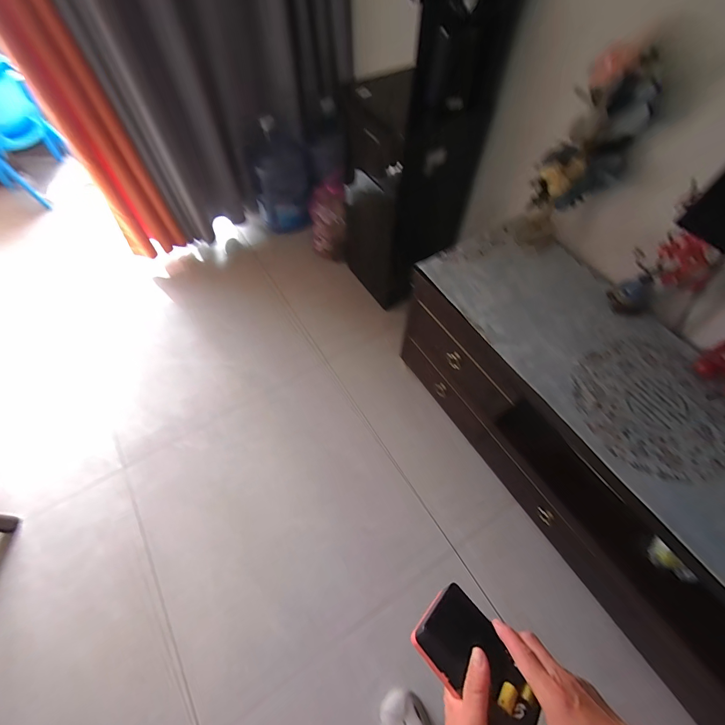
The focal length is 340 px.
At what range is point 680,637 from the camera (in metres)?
0.68

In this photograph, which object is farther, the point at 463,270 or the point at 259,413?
the point at 259,413

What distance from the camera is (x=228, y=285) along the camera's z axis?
1.43 metres

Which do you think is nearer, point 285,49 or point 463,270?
point 463,270

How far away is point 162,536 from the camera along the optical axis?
3.198 feet

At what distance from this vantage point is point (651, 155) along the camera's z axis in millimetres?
571

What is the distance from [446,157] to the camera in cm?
90.3

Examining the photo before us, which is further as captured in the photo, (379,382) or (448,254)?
(379,382)

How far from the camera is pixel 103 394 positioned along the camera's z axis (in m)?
1.19

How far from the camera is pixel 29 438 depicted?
107.1 centimetres

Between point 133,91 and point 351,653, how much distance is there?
1697mm

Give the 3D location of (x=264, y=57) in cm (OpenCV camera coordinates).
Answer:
(-33.5, -104.3, 117.2)

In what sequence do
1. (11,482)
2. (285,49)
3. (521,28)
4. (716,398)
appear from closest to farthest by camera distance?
(716,398) → (521,28) → (11,482) → (285,49)

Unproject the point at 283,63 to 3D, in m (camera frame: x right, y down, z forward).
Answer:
(-0.279, -1.054, 1.208)

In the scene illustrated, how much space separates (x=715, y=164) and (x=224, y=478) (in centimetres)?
125.8

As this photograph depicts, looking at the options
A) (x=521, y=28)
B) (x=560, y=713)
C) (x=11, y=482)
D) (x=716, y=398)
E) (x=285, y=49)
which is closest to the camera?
(x=560, y=713)

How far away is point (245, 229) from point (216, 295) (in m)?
0.34

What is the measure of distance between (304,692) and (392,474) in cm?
56.0

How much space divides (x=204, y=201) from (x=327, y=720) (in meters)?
1.68

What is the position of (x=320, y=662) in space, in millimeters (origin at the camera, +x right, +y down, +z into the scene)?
(-106, 754, 863)

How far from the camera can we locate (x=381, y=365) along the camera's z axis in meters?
1.21

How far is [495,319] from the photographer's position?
2.601 feet

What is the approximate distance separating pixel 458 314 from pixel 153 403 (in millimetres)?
1048
